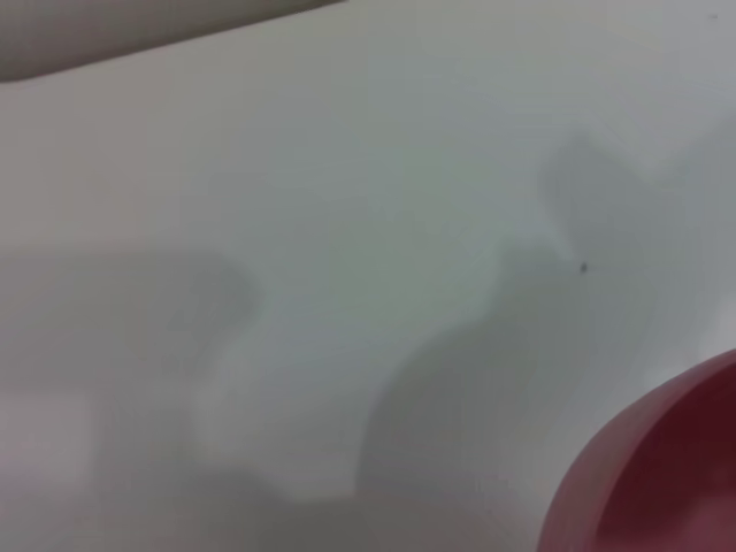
The surface at (487, 128) has a depth from the camera of 33.6 cm.
Seen from the camera, the surface at (185, 196) lies at a depth of 28.1 cm.
Of the surface at (207, 83) and the surface at (328, 383), the lower depth value goes to the surface at (328, 383).
The surface at (184, 122) is at a depth of 29.5 cm.
In this image, the depth of the surface at (467, 393) is roughly 27.5 cm.
